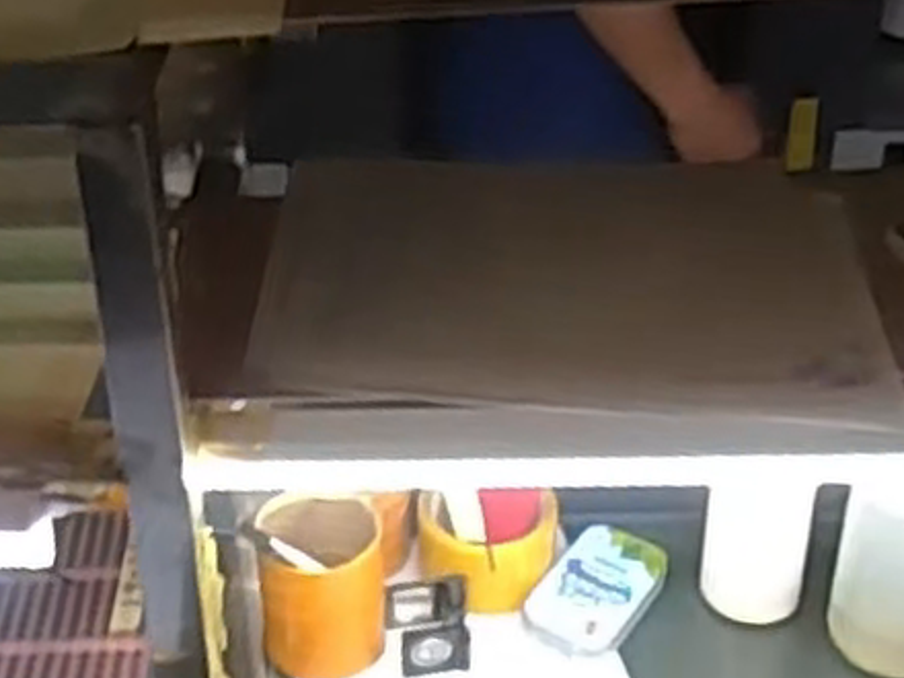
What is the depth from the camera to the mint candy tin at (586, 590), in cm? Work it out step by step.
Opposite edges: (635, 535), (551, 645)
True span across the view ~ 9.4 cm
Span in the image = sqrt((635 - 551)**2 + (645 - 535)**2) = 138 px
Focal length ~ 1380 px
Distance = focal length * true span / span in the image = 1380 * 9.4 / 138 = 94.0 cm
